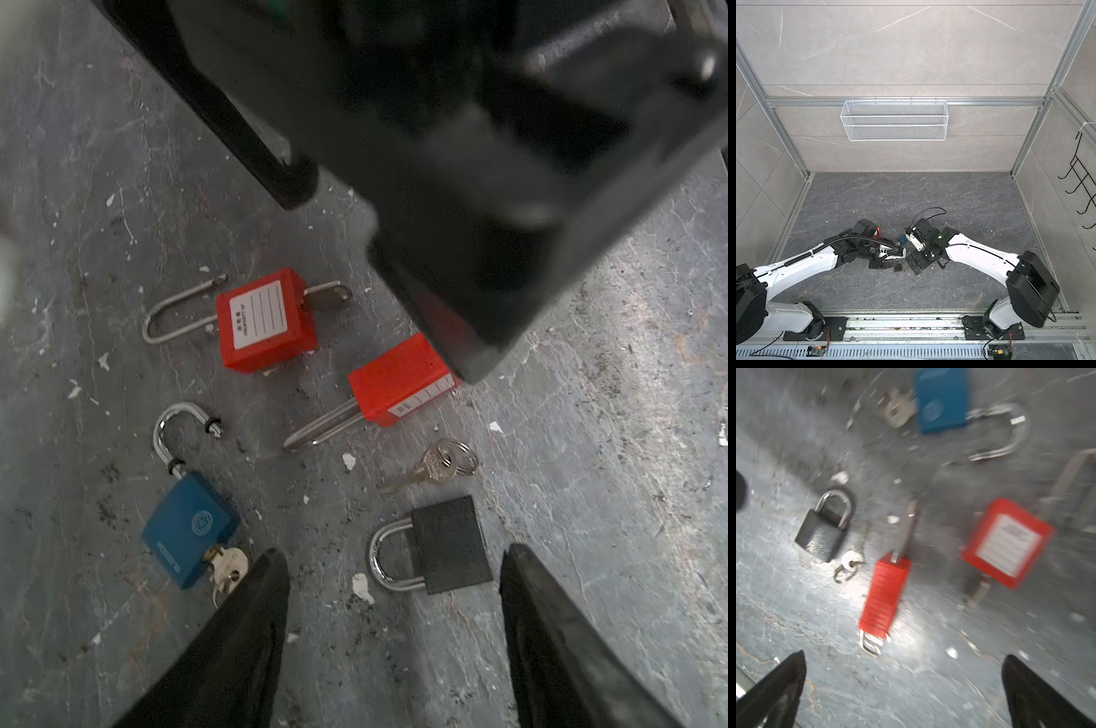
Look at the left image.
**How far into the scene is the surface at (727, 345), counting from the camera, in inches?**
Maybe 6.5 inches.

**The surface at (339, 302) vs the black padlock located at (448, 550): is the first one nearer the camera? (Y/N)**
N

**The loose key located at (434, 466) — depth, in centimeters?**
The depth is 18.8 centimeters.

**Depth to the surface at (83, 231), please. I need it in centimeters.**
Approximately 29.5 centimeters.

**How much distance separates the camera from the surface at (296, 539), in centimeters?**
Around 20.2 centimeters.

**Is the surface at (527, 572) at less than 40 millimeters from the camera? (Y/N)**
N

